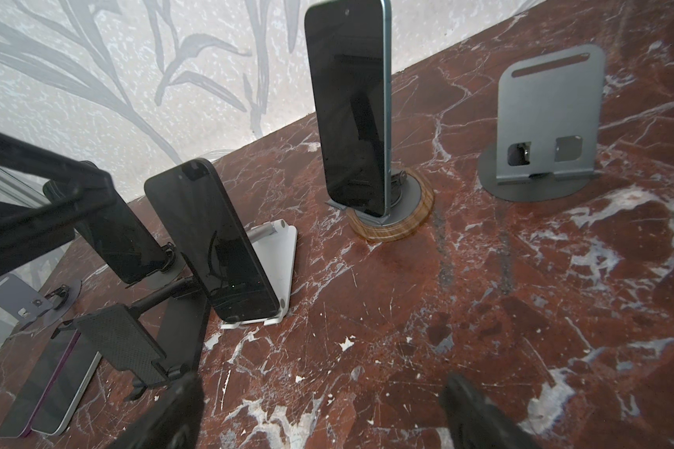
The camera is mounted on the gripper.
> Would a person facing the camera need to reach to their left to get the small grey stand at pixel (538, 162)?
1: yes 2: no
1
> Placing a thin print of this photo face up on a lightbox and looking down, which side would the small grey stand at pixel (538, 162) appear on: left or right?
1: right 2: left
1
